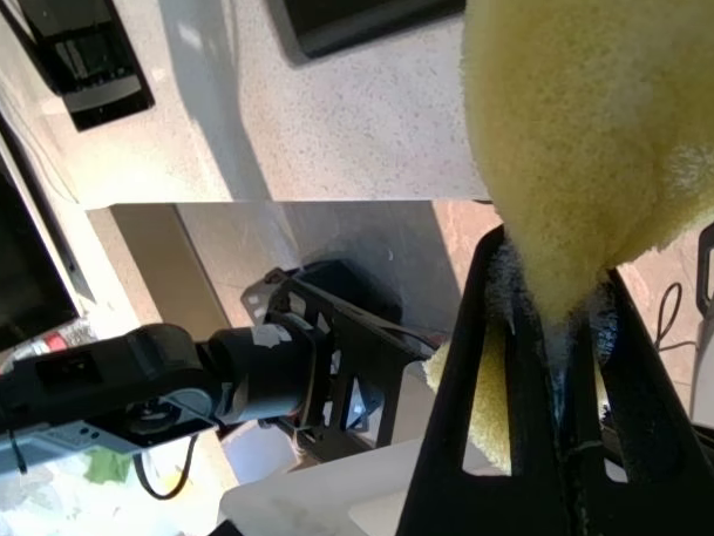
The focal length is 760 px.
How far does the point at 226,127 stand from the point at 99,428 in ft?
0.881

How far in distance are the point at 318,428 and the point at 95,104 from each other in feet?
1.708

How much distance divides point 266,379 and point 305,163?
0.673 feet

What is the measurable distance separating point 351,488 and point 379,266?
193.4 cm

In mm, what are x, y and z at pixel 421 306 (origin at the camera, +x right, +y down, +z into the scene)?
(192, 112, 2213)

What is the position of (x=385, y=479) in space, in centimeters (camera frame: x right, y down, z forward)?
(1.6, 11.8, 42.4)

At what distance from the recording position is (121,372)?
0.619 metres

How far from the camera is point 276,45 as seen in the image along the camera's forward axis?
1.822 ft

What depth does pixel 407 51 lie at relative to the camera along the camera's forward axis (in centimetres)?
43.2

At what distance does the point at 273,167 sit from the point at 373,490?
0.314m

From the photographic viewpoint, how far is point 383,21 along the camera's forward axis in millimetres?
575

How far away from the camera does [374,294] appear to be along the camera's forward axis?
240.2 centimetres

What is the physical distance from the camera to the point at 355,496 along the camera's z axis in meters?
0.403

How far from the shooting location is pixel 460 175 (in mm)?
439

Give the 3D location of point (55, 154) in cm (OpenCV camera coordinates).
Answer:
(-45.5, -17.4, 123.4)

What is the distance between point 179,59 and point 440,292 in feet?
4.860

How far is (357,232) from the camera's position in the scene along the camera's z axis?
2381mm

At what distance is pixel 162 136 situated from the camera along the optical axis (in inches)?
32.27
